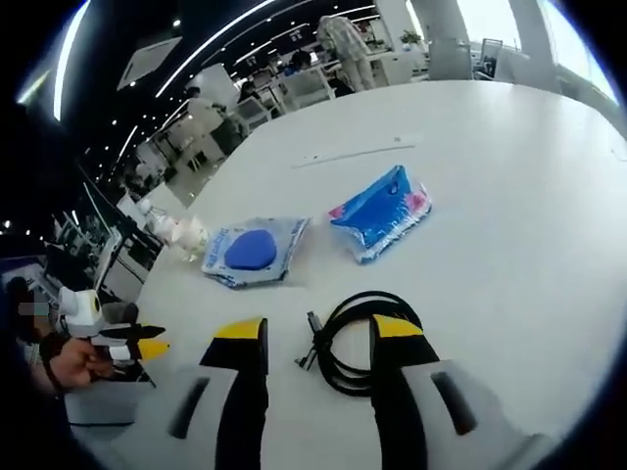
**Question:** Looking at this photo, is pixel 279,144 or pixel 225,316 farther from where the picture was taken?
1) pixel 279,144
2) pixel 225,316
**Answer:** 1

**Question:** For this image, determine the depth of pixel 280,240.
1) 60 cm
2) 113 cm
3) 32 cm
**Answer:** 3

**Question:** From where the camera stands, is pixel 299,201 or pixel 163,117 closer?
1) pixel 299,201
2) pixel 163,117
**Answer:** 1

